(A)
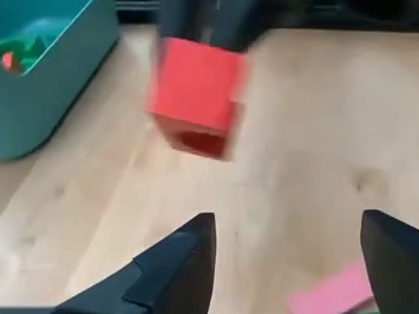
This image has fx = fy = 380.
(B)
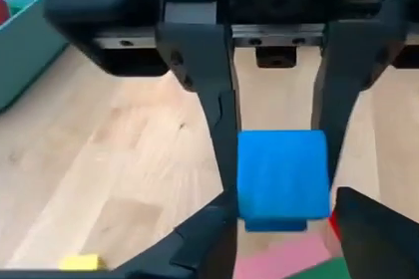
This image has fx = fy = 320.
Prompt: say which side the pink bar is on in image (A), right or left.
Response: right

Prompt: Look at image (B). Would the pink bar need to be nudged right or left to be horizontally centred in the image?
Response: left

